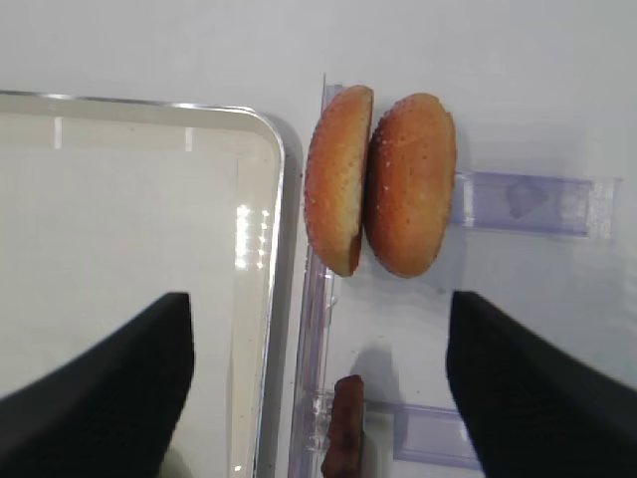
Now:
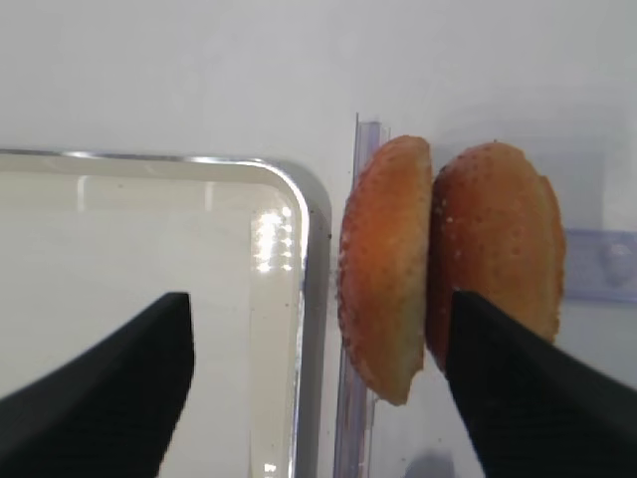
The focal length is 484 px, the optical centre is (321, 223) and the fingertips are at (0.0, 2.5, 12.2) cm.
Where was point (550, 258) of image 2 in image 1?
[448, 162]
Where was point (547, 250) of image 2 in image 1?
[446, 156]
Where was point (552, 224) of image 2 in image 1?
[450, 141]
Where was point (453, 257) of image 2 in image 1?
[384, 167]
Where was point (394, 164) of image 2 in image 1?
[346, 99]
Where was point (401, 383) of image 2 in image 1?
[344, 245]
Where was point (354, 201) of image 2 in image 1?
[317, 127]
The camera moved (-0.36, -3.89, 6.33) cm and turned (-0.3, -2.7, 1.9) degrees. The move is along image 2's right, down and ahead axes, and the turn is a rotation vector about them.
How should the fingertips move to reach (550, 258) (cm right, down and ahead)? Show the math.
In image 1: (448, 162)
Lens distortion: small
Corrected for the turn = (448, 162) rotated by (0.3, 2.7, -1.9) degrees = (471, 154)
Disparity in y = 154 - 258 = -104 px
Pixels from centre = 154 - 223 = -69 px
Depth = (focal length · move down - pixels from centre · move ahead) / disparity = (484 · (-3.89) - (-69) · 6.33) / (-104) = (-1882.76 - (-436.77)) / (-104) = -1445.99 / (-104) = 13.9 cm
Right of the camera = (x - centre x) · depth / focal length = (550 - 321) · 13.9 / 484 = 6.6 cm
Down from the camera = (y - centre y) · depth / focal length = (258 - 223) · 13.9 / 484 = 1.0 cm
Offset = (right, down, depth) - fingertips = (6.6, 1.0, 13.9) - (0.0, 2.5, 12.2) = (6.6, -1.5, 1.7) cm
Is that point where the fingertips would close? no
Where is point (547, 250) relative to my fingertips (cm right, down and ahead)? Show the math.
In image 1: (446, 156)
Lens distortion: small
Corrected for the turn = (446, 156) rotated by (0.3, 2.7, -1.9) degrees = (468, 148)
Disparity in y = 148 - 250 = -102 px
Pixels from centre = 148 - 223 = -75 px
Depth = (focal length · move down - pixels from centre · move ahead) / disparity = (484 · (-3.89) - (-75) · 6.33) / (-102) = (-1882.76 - (-474.75)) / (-102) = -1408.01 / (-102) = 13.8 cm
Right of the camera = (x - centre x) · depth / focal length = (547 - 321) · 13.8 / 484 = 6.4 cm
Down from the camera = (y - centre y) · depth / focal length = (250 - 223) · 13.8 / 484 = 0.8 cm
Offset = (right, down, depth) - fingertips = (6.4, 0.8, 13.8) - (0.0, 2.5, 12.2) = (6.4, -1.7, 1.6) cm
Is that point where the fingertips would close? no
